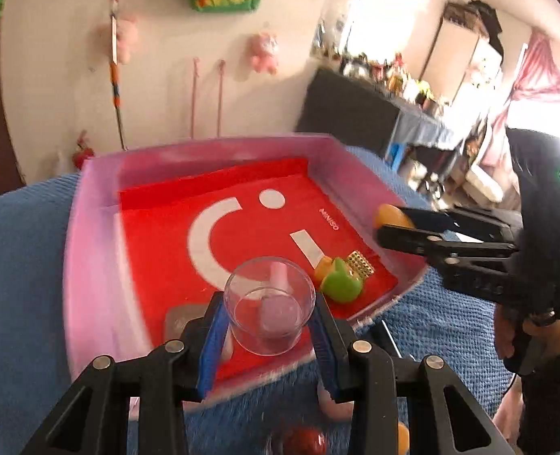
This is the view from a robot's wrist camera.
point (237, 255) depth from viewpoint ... 24.4 centimetres
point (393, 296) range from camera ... 23.7 centimetres
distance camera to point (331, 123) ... 140.6 centimetres
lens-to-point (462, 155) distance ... 220.0 centimetres
